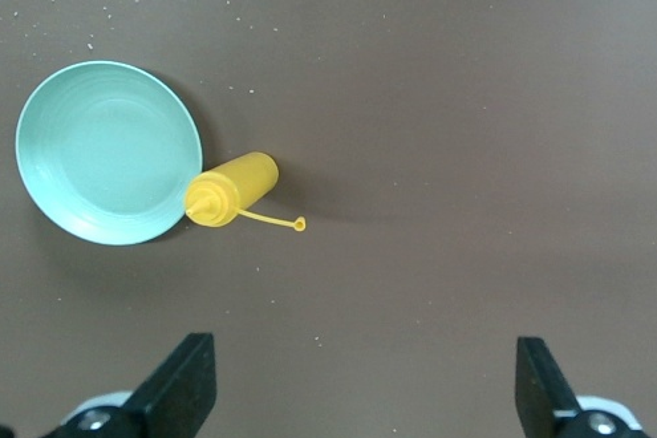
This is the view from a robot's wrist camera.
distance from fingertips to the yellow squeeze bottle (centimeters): 29.4
